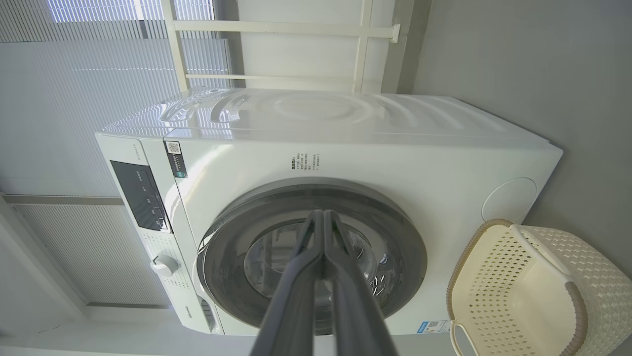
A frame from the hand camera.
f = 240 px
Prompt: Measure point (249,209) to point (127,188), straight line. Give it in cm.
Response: About 23.2 centimetres

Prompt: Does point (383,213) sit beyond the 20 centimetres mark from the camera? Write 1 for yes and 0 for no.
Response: 1

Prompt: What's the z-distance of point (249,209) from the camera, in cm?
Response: About 38.8 centimetres

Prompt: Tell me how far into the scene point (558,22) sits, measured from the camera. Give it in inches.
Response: About 16.0 inches

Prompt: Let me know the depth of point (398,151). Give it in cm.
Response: About 37.8 centimetres

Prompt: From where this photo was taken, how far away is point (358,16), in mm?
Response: About 933 millimetres

